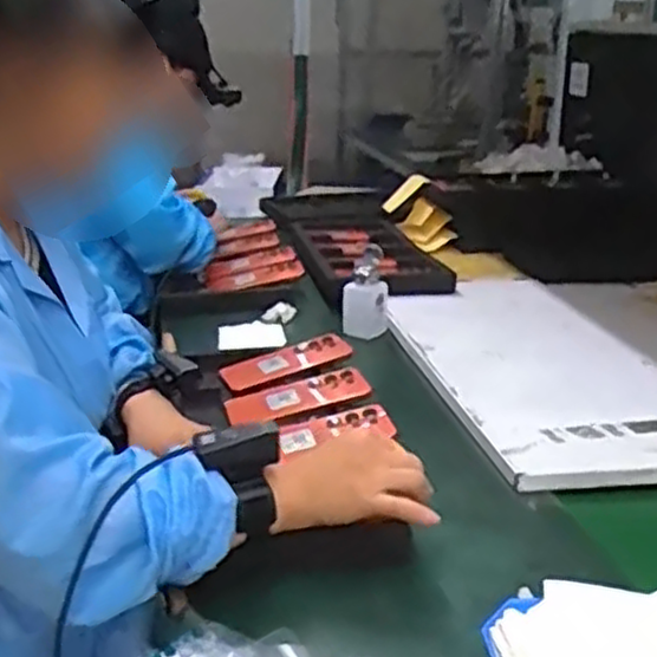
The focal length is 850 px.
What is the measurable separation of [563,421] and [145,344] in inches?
19.00

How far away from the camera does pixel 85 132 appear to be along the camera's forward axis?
105.9cm

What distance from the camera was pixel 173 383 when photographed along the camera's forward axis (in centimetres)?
91.7

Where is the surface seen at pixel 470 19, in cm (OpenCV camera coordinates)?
(43.9, -95.7, 271.7)

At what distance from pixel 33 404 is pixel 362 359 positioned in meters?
0.646

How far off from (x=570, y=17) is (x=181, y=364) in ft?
6.111

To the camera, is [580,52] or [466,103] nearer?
[580,52]

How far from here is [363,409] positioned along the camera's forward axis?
94.6 cm

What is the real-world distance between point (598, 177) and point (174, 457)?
135.8cm

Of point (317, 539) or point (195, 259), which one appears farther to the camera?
point (195, 259)

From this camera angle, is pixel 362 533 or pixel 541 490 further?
pixel 541 490

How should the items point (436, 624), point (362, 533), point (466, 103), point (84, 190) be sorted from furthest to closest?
point (466, 103)
point (84, 190)
point (362, 533)
point (436, 624)

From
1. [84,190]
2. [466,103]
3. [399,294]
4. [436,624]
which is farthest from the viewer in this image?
[466,103]

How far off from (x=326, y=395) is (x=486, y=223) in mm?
803

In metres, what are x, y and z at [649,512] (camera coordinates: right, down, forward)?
(0.316, 0.182, 0.852)

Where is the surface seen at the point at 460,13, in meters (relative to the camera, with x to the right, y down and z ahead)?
(0.407, -0.977, 2.721)

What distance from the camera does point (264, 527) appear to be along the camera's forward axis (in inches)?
27.90

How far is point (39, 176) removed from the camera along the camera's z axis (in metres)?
1.115

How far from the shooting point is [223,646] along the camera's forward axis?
61.0cm

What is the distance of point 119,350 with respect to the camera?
36.34 inches

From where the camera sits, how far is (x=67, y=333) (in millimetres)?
832

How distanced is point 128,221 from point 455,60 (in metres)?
1.758

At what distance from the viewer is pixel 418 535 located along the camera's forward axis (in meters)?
0.766
